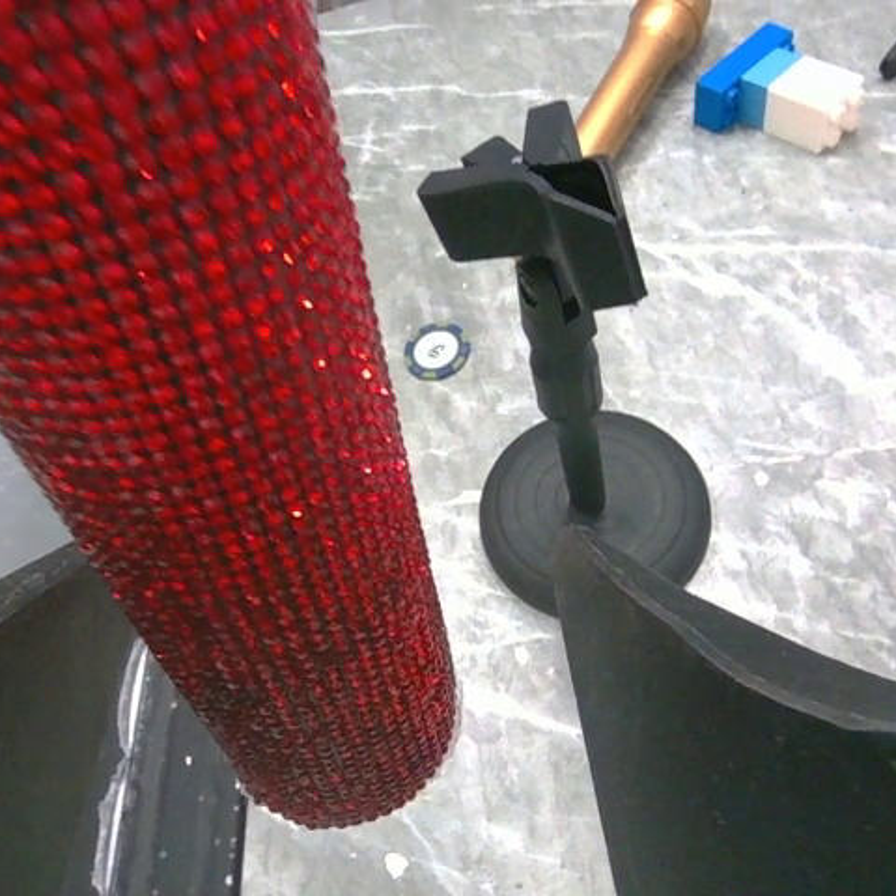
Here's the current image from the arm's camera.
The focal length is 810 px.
[INFO] TCP lateral offset to the empty clip at (540,208): Right by 5 cm.
[INFO] the empty clip at (540,208) approach depth from the gripper tips: 10 cm.
